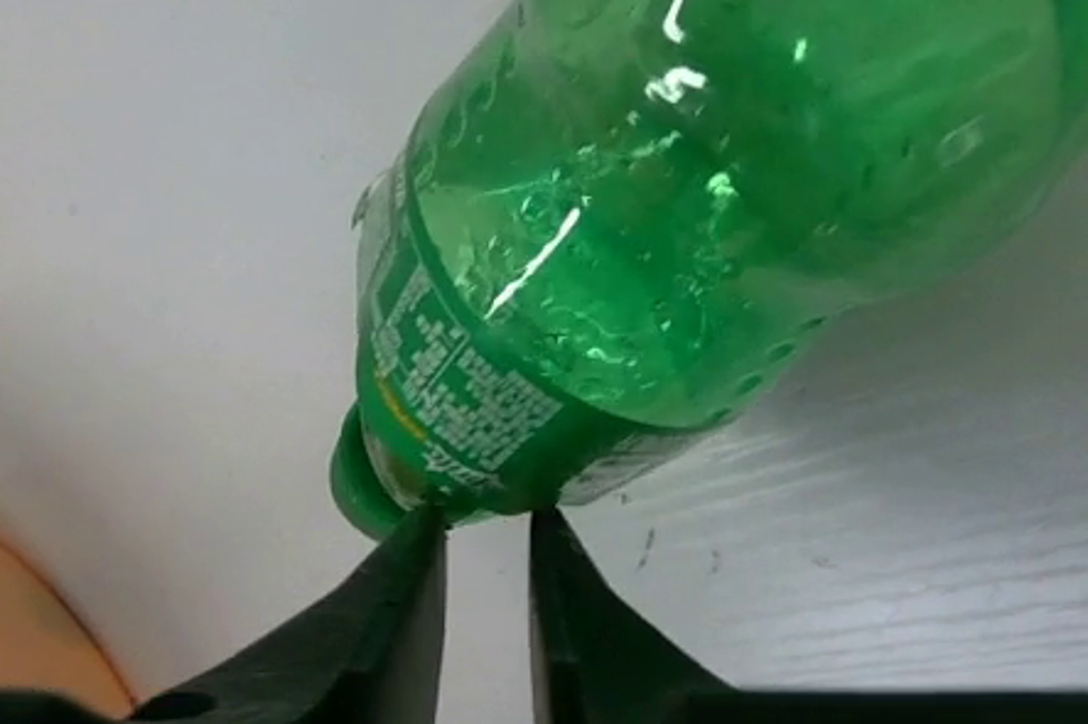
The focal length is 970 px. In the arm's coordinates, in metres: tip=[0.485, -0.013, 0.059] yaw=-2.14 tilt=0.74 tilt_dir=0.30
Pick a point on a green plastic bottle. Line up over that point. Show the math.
Green plastic bottle: at (794, 62)
Spot straight below the gripper: (632, 426)
Offset right in the picture ≈ 0.046 m
Offset up in the picture ≈ 0.071 m
Picture right, in the arm's axes = (cos(yaw), sin(yaw)) = (cos(-2.14), sin(-2.14)) = (-0.539, -0.842)
Picture up, in the arm's axes = (-sin(yaw), cos(yaw)) = (0.842, -0.539)
Move = offset right × picture right + offset up × picture up = 0.046 × (-0.539, -0.842) + 0.071 × (0.842, -0.539) = (0.035, -0.077) m
Target = tip + move = (0.485, -0.013) + (0.035, -0.077) = (0.520, -0.090) m
Distance to move = √(0.035² + (-0.077)²) = 0.085 m
Already lined up (within 0.02 m)? 0.085 ≥ 0.02, so no
